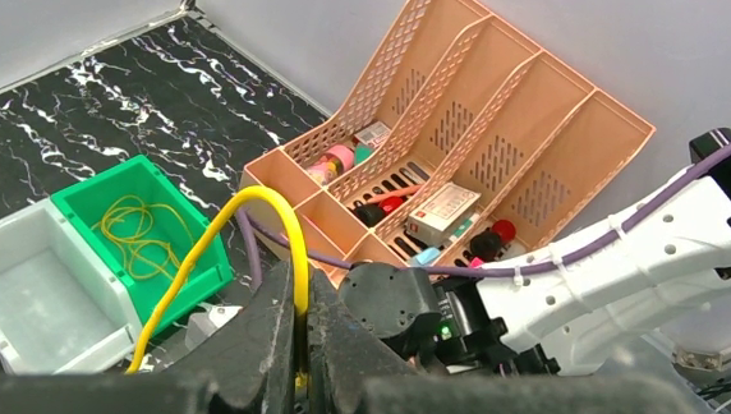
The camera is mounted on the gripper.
Input: Is it the surface at (x=358, y=304) or the surface at (x=254, y=90) that's closer to the camera?
Output: surface at (x=358, y=304)
Input: Work out how far the surface at (x=358, y=304) is from the surface at (x=699, y=27). Measure in millimeters. Leave out the unit.
Output: 514
Input: Can you estimate how far the surface at (x=511, y=86) is from the surface at (x=533, y=268), in millimeters? Leave out the unit.
Output: 372
Input: Which would the camera see as farther away: the surface at (x=146, y=13) or the surface at (x=157, y=217)?
Output: surface at (x=146, y=13)
Input: Is the surface at (x=511, y=86) farther from the camera than the surface at (x=699, y=27)? Write 1 for yes and 0 for no.
Output: 1
Input: If you stretched a string from the surface at (x=157, y=217) straight to the surface at (x=254, y=90), how long would it be, in millimeters? Leave out the unit.
Output: 325
Input: Tell me the distance from the viewpoint to the surface at (x=533, y=268). Measure in millimeters. Leave out the unit.
Output: 430
